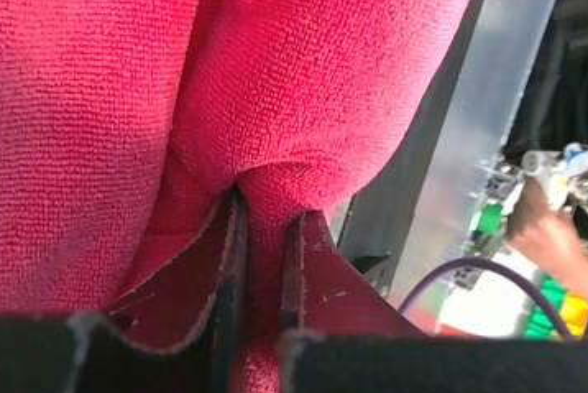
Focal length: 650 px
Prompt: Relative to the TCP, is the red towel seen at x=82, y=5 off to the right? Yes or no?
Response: no

